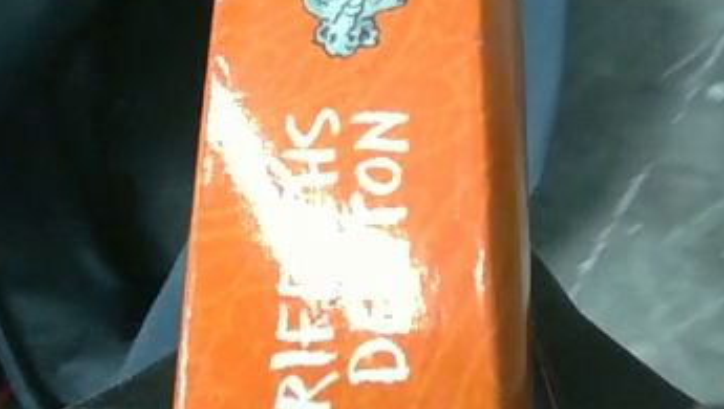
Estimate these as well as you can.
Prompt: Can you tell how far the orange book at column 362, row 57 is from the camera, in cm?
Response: 6.9 centimeters

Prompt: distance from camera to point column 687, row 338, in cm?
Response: 33.0 centimeters

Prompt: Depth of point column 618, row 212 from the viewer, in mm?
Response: 348 millimeters

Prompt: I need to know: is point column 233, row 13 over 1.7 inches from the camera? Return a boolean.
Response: true

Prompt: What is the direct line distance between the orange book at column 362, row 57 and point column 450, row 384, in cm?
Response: 2.5 centimeters

